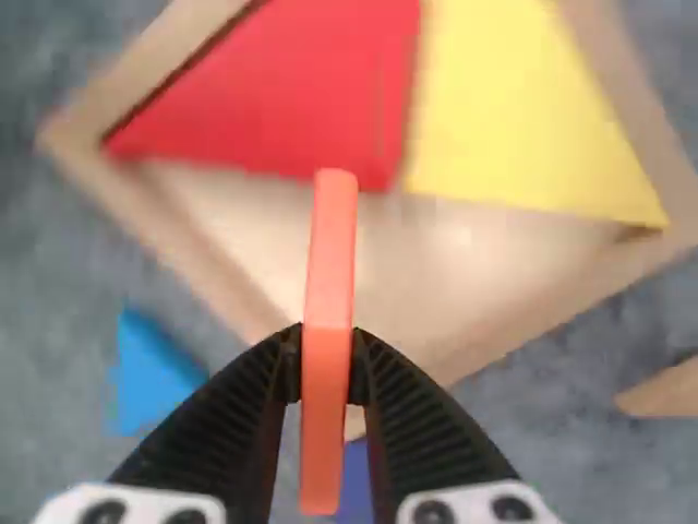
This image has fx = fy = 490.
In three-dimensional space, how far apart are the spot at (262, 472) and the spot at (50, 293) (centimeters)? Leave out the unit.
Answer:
9.4
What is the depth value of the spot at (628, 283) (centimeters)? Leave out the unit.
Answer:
13.9
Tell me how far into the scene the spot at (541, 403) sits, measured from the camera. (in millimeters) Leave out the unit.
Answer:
169
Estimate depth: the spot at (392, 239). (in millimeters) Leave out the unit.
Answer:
137
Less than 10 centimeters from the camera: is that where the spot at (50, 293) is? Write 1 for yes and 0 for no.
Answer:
0
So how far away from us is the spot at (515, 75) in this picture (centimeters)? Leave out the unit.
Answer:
11.8
